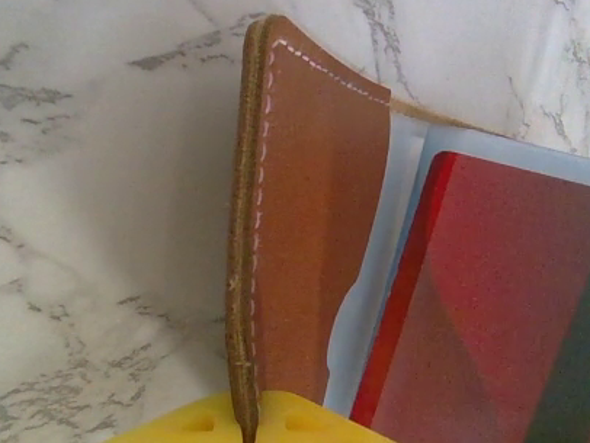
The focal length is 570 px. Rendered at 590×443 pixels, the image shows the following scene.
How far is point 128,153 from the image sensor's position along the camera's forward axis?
0.272 ft

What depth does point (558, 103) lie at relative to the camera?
0.650 ft

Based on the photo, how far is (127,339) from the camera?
0.092 m

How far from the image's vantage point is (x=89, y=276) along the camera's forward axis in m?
0.084

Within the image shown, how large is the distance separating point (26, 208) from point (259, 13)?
4.9cm

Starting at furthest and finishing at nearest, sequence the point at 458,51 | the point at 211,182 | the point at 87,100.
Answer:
the point at 458,51 > the point at 211,182 > the point at 87,100

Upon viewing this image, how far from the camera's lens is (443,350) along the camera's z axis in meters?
0.129

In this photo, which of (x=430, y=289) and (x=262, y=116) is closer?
(x=262, y=116)

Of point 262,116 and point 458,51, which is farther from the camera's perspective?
point 458,51

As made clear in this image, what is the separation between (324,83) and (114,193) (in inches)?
1.65

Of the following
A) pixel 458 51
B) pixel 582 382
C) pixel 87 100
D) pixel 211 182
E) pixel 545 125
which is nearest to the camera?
pixel 87 100

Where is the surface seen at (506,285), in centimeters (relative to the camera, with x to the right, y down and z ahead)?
(4.4, 1.4, 12.3)

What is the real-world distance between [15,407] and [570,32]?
18.8 centimetres

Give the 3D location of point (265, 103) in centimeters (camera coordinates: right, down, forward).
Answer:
(-0.5, -1.7, 8.5)

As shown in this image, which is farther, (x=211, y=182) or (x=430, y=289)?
(x=430, y=289)

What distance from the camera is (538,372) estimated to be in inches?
4.89

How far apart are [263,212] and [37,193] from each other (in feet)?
0.110

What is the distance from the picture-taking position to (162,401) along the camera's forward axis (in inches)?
4.01

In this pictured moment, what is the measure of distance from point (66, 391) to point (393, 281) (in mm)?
77

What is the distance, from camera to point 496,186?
123 mm

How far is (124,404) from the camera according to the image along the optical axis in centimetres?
9.5

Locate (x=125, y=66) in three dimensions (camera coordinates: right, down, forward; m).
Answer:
(-0.024, -0.022, 0.079)
